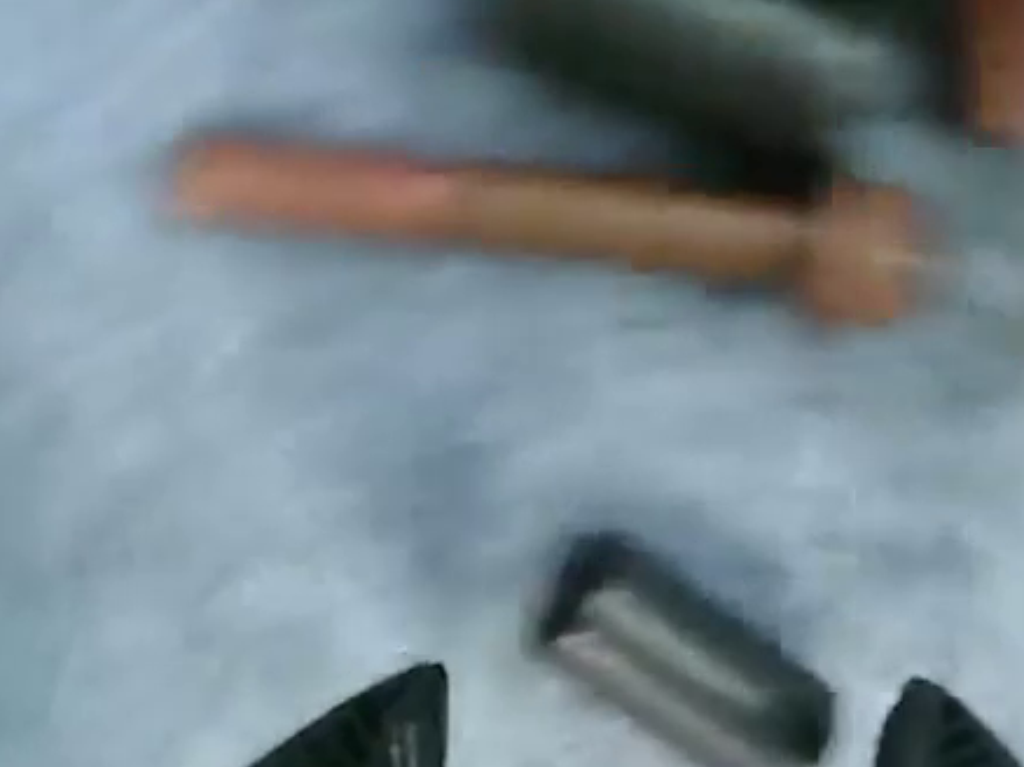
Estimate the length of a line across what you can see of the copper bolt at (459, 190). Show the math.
Real size ≈ 7.8 cm
Edge pixels: (179, 146), (924, 264)
Size in pixels = √((924 - 179)² + (264 - 146)²) = 754 px
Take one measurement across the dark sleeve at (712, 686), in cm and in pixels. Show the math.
Real size ≈ 3.9 cm
Edge pixels: (555, 575), (818, 761)
Size in pixels = √((818 - 555)² + (761 - 575)²) = 322 px
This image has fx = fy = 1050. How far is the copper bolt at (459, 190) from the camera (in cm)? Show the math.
Depth = focal length · real size / size in pixels = 1050 · 7.8 / 754 = 10.9 cm
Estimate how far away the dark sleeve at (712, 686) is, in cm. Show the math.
Depth = focal length · real size / size in pixels = 1050 · 3.9 / 322 = 12.7 cm
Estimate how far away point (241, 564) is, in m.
0.133
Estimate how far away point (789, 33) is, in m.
0.097
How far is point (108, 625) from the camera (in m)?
0.136
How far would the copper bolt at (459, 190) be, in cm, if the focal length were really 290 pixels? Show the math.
Depth = focal length · real size / size in pixels = 290 · 7.8 / 754 = 3.0 cm
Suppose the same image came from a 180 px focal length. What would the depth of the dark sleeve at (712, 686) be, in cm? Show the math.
Depth = focal length · real size / size in pixels = 180 · 3.9 / 322 = 2.2 cm
